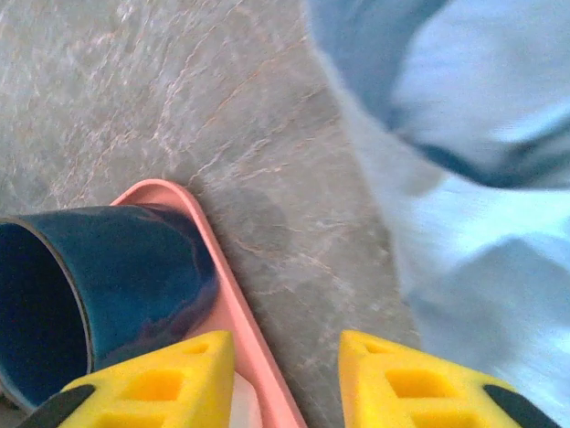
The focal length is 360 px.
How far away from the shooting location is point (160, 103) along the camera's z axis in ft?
0.710

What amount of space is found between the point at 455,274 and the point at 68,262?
0.136 metres

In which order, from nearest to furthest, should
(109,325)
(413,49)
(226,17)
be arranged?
(413,49)
(109,325)
(226,17)

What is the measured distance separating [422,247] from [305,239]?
0.281 ft

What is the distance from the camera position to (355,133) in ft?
0.296

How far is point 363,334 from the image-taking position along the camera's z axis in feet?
0.285

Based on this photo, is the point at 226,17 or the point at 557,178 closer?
the point at 557,178

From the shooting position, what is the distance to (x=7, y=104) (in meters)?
0.285

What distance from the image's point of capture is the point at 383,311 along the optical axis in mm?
172

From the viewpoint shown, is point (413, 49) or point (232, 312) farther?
point (232, 312)

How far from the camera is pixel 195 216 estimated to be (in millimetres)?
199

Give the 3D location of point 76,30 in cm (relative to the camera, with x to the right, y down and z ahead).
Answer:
(-14.2, -12.5, 24.0)

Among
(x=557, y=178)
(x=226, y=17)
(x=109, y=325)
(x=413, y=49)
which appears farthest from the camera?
(x=226, y=17)

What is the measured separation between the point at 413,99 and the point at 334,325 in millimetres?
131

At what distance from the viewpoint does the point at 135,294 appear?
0.495 ft

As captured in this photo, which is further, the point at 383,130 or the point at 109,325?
the point at 109,325

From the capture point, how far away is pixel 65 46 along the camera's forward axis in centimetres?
24.7

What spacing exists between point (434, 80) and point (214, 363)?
0.254 feet

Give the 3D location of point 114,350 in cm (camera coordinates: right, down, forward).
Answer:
(-6.7, 5.4, 14.0)

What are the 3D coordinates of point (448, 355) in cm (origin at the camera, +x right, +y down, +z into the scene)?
(5.9, 5.1, 12.8)

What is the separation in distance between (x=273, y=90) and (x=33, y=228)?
0.123 meters

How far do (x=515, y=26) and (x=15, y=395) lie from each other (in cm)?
22.8

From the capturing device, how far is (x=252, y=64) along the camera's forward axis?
0.186 meters
